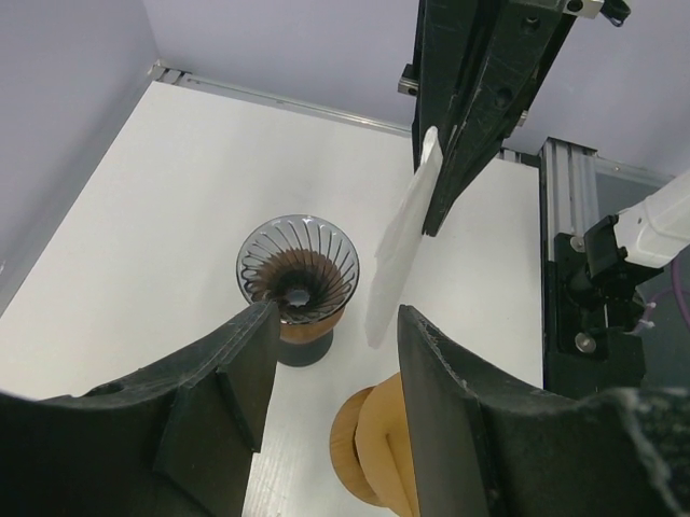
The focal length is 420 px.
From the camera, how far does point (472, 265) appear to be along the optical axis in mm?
631

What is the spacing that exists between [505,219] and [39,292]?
67.6cm

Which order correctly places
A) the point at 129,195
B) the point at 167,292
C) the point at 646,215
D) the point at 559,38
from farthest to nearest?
the point at 129,195 → the point at 167,292 → the point at 646,215 → the point at 559,38

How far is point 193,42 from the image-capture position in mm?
743

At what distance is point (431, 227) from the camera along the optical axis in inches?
9.30

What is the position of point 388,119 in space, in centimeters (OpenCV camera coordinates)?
(7.4, -27.3, 80.0)

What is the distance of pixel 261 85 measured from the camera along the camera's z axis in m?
0.794

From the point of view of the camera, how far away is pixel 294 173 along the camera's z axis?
0.674 m

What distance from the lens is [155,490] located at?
0.209 feet

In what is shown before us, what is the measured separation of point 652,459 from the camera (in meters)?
0.030

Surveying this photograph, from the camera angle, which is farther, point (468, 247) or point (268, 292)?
point (468, 247)

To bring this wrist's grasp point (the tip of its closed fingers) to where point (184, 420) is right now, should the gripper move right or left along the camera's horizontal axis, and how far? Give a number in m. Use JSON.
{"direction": "left", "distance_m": 0.022}

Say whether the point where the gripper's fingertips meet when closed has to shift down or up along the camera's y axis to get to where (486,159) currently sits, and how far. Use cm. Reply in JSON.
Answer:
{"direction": "up", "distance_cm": 7.3}

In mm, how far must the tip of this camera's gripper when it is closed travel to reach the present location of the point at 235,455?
63

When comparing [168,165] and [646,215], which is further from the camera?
[168,165]

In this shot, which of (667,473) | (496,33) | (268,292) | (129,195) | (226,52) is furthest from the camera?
(226,52)

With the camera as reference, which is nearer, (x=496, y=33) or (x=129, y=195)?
(x=496, y=33)

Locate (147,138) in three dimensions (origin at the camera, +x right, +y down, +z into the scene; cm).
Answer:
(-32.7, -20.0, 67.6)

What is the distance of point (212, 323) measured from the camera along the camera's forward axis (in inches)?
21.54

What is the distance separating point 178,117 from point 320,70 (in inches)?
10.15

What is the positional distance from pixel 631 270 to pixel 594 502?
1.844 ft

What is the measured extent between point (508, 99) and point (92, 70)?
65.8cm

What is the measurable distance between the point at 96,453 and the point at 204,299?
53.6 cm

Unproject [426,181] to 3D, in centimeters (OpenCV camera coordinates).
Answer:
(3.9, -4.1, 21.6)

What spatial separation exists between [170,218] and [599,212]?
0.692m

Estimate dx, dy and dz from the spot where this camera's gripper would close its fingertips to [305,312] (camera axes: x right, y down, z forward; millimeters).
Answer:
(-37, 32, 252)

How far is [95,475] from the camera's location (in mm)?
50
